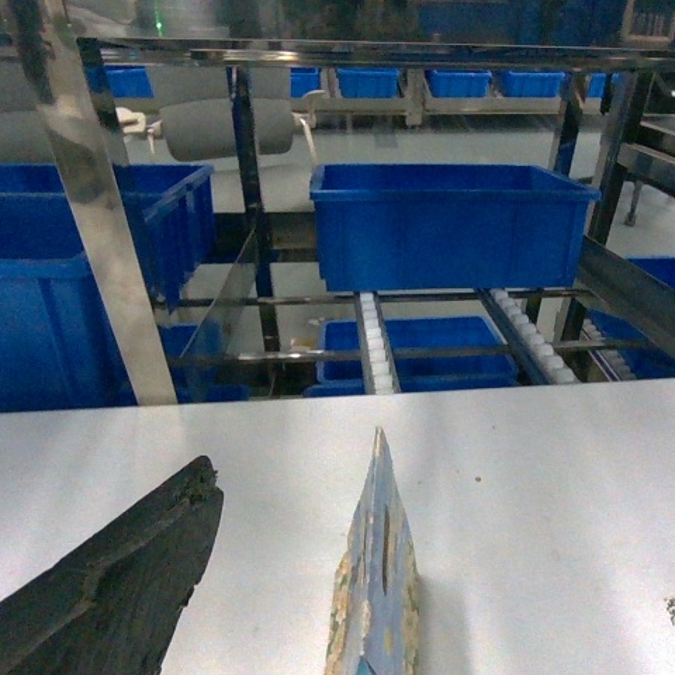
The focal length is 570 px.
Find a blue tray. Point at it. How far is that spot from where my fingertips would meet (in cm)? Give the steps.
Where the fingertips would meet: pixel (454, 478), depth ≈ 10.1 cm
Blue tray: pixel (529, 232), depth ≈ 93.3 cm
Ahead = object depth − fingertip depth = 93.3 − 10.1 = 83.2 cm
Right of the fingertips ≈ 19.6 cm
Down from the fingertips ≈ -21.8 cm
Total distance = √(ahead² + right² + down²) = √(83.2² + 19.6² + (-21.8)²) = 88.2 cm
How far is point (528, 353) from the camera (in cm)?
78.0
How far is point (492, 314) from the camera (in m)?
0.949
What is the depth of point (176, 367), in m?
0.520
